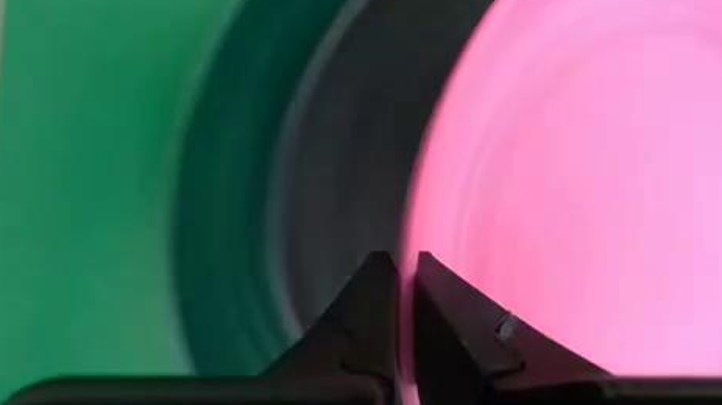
Kindly provide the distance between the black plate located at [331, 198] and the spot at pixel [711, 167]. Measure in centimetres. Return JSON.
Answer: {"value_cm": 11.2}
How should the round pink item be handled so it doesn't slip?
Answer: Pinch it firmly by the rim and keep it steady while moving it.
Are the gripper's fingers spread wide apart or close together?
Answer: The fingers are close together, with the pink rim between them.
From the camera, how far is the spot at pixel [99, 105] in centimetres? Return JSON.
Answer: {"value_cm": 14.6}
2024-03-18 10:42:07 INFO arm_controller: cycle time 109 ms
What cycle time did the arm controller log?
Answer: The arm controller logged a cycle time of 109 ms.
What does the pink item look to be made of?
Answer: Probably smooth plastic
Where along the depth axis is the black plate located at [331, 198], counting from the camera in centimetres? Return JSON.
Answer: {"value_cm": 15.9}
